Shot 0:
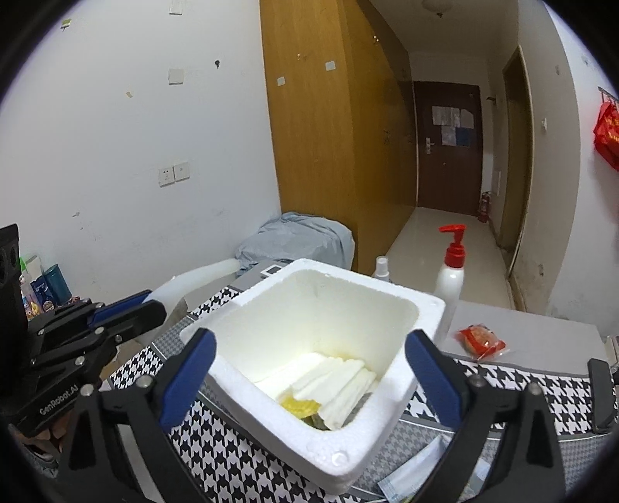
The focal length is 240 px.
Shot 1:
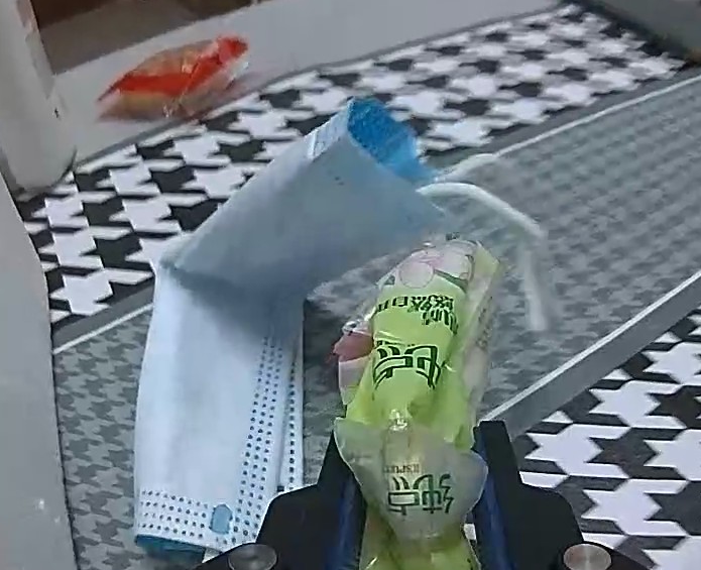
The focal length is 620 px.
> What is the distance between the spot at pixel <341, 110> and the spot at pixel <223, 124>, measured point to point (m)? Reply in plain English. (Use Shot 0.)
Looks like 0.668 m.
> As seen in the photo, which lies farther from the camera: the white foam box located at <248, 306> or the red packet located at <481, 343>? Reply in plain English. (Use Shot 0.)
The more distant is the red packet.
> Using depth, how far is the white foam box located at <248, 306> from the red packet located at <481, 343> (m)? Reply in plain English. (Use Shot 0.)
Around 0.345 m.
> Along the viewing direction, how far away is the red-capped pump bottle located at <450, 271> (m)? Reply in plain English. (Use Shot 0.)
Somewhere near 0.261 m.
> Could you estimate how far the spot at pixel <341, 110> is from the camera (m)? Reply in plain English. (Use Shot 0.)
1.122 m or so.
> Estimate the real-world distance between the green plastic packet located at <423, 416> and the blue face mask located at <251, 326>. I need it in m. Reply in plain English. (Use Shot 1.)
approx 0.090 m
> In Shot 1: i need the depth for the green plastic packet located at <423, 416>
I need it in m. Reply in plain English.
About 0.102 m.
